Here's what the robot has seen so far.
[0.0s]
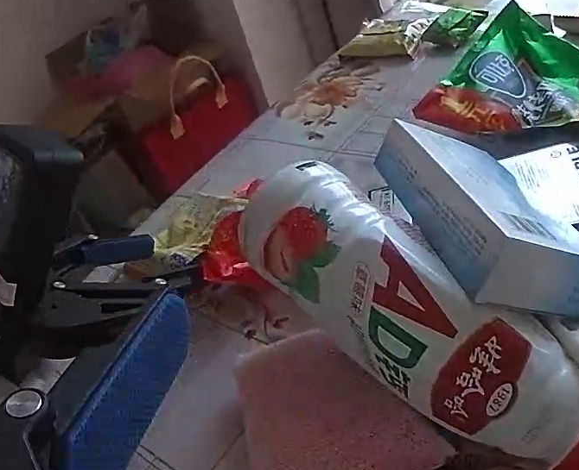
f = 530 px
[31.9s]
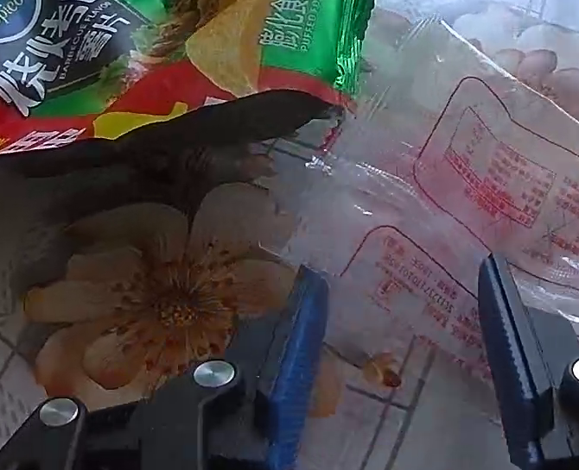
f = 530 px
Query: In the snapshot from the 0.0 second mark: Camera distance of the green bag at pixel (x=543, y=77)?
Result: 41.7 cm
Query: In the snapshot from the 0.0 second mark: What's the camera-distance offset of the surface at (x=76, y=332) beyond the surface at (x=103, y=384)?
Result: 16.1 cm
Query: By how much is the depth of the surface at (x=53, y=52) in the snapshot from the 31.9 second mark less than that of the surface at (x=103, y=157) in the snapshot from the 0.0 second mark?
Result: 113.0 cm
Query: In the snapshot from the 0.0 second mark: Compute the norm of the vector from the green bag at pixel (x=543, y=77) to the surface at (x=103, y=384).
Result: 45.0 cm
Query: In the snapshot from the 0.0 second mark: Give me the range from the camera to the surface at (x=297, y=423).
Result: 24.3 cm
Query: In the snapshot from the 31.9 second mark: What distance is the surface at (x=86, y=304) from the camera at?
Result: 14.2 cm
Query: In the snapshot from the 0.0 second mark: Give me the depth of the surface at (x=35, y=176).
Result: 23.0 cm
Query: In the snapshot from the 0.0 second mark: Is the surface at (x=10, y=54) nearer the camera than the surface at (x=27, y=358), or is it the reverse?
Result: the surface at (x=27, y=358)
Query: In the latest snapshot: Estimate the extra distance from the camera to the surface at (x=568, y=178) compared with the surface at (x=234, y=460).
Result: 6.5 cm
